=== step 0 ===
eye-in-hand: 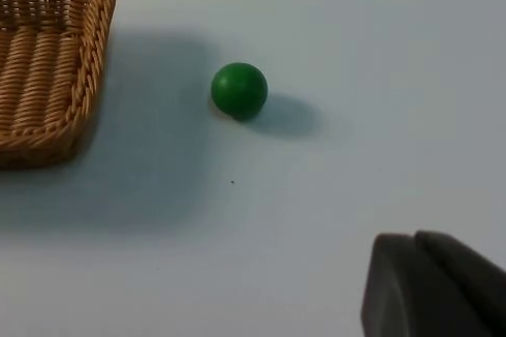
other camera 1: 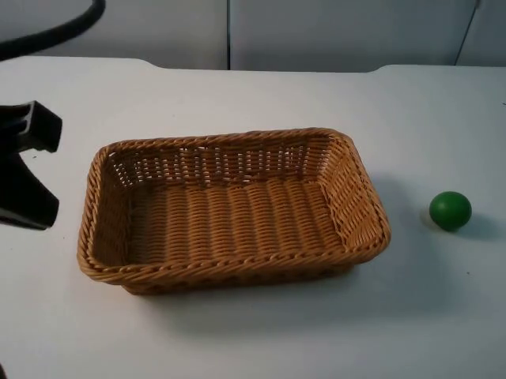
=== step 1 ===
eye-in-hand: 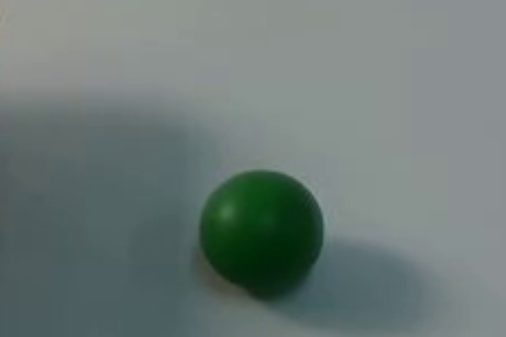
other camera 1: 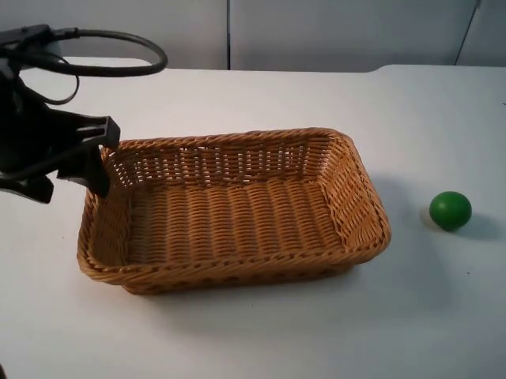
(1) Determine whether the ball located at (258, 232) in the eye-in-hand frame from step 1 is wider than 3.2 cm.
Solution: Yes.
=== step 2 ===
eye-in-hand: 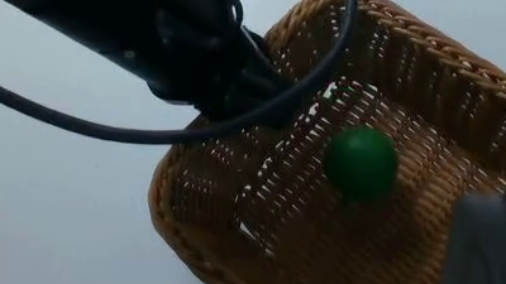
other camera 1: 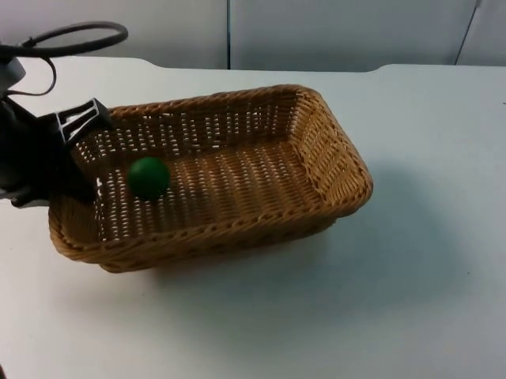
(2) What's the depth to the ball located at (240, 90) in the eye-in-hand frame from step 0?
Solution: About 47.7 cm from the camera.
